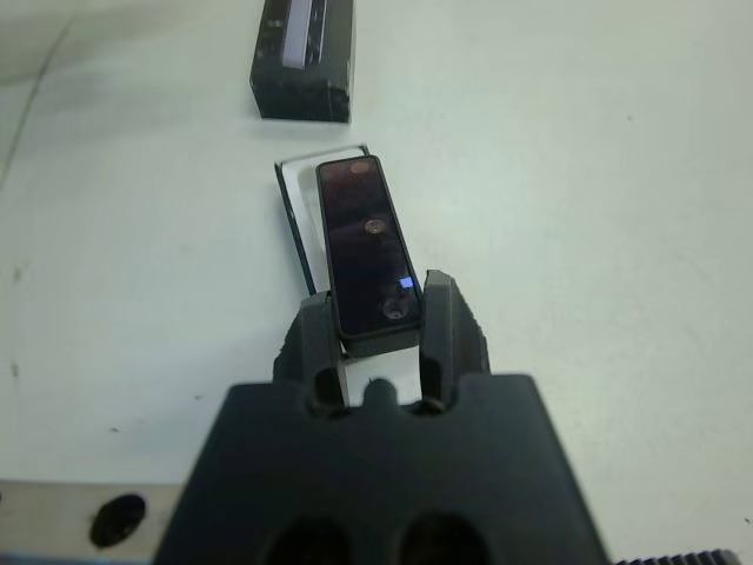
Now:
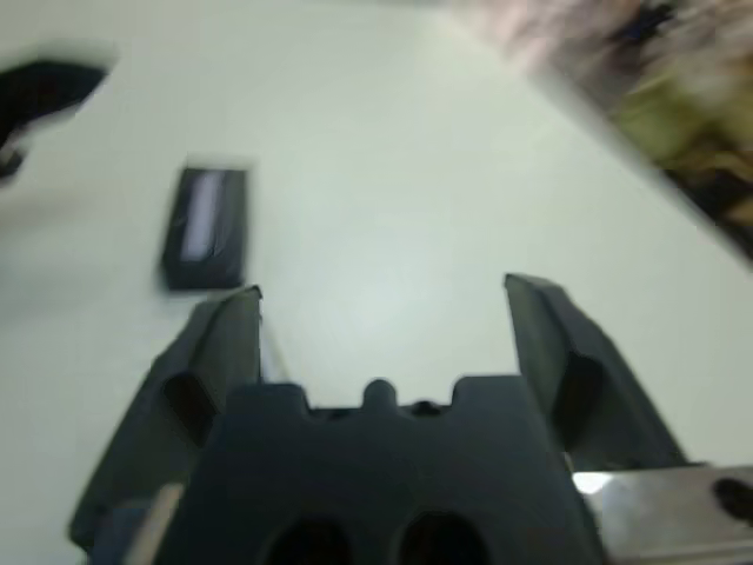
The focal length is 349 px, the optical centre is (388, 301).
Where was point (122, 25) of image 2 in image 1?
out of view
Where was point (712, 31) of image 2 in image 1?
out of view
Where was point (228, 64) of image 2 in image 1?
out of view
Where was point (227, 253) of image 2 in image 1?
[329, 68]
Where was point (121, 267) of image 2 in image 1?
[214, 86]
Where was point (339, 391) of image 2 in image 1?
[448, 257]
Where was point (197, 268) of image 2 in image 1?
[293, 89]
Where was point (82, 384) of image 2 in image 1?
[179, 210]
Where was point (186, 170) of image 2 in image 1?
out of view
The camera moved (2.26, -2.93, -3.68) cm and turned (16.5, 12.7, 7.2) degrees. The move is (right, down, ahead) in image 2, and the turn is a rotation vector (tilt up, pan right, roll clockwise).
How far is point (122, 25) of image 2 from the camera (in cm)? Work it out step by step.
Match in image 1: out of view, so can't triangulate
Depth ~ 42.4 cm
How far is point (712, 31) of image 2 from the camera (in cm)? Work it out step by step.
Match in image 1: out of view, so can't triangulate
Depth ~ 176.4 cm
